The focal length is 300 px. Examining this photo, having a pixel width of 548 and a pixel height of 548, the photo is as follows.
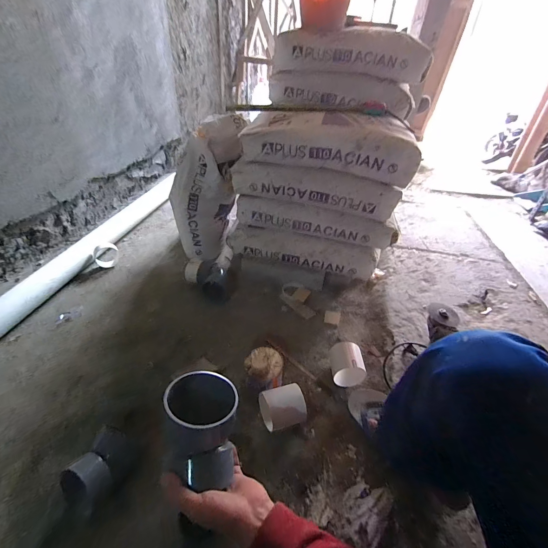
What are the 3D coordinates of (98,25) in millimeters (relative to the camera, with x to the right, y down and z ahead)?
(-827, -1173, 1392)

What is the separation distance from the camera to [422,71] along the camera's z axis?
1.161 m

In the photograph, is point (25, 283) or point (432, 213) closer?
point (25, 283)

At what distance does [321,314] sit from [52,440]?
811mm

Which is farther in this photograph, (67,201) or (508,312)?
(67,201)

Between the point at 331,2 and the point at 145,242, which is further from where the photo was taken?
the point at 145,242

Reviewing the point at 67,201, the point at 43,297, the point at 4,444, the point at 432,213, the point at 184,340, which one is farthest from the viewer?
the point at 432,213

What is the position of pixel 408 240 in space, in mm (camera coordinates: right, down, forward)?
(690, -172, 1510)

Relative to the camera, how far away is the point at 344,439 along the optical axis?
0.724 meters

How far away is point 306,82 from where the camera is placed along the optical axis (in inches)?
48.43

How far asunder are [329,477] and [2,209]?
137.1cm

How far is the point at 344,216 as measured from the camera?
1.031 meters

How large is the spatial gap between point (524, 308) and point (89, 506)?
147.4 cm

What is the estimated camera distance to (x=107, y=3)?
1.441 m

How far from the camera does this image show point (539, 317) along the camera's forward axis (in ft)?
3.644

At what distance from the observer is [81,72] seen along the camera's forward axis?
4.380 ft

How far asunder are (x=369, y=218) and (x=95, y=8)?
1.588m

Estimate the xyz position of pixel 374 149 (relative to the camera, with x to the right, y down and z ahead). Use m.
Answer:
(0.303, -0.378, 0.894)

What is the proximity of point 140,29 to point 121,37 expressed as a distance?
0.797 ft

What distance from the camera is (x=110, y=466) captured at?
591 mm

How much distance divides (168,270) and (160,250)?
17.6 cm

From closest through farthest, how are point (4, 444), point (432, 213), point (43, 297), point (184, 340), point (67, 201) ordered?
point (4, 444) → point (184, 340) → point (43, 297) → point (67, 201) → point (432, 213)

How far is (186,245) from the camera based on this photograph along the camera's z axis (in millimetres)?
1283
